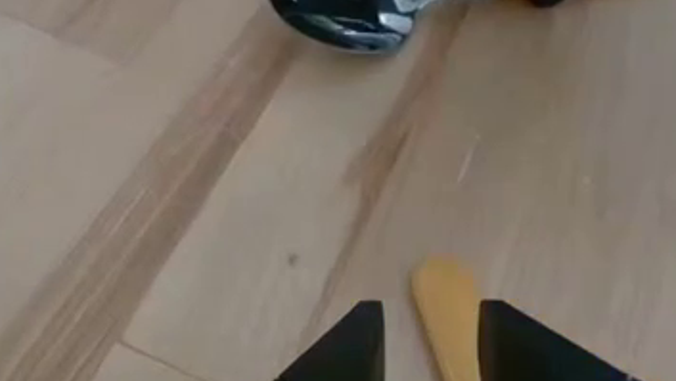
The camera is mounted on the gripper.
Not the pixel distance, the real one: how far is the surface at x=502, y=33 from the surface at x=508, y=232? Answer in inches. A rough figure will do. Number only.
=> 3
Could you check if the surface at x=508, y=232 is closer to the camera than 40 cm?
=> yes
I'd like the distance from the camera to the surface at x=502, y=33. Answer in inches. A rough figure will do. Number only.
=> 10
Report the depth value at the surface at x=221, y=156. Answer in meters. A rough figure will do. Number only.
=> 0.20
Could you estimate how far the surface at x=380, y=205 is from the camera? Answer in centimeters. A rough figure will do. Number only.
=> 20
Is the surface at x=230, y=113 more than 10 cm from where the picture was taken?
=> yes
